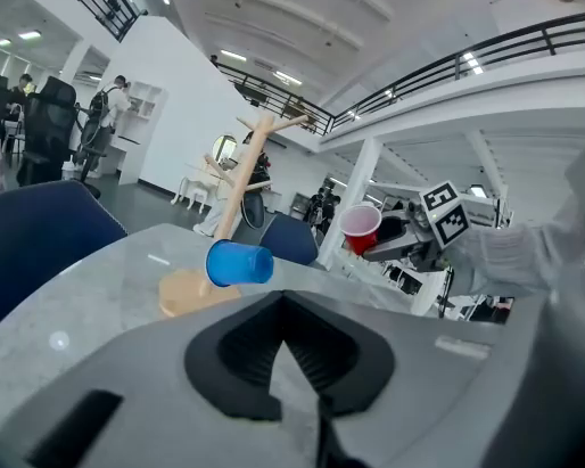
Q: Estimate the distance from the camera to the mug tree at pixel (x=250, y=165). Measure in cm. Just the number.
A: 24
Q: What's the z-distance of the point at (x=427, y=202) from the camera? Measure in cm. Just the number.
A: 25
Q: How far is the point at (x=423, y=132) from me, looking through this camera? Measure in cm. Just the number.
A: 171
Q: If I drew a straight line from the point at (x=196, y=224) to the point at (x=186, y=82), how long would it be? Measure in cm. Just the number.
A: 281
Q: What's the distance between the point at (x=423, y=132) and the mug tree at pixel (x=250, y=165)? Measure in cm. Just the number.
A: 260
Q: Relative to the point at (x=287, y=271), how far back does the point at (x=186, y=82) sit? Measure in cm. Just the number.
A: 157
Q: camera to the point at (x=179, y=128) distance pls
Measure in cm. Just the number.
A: 245
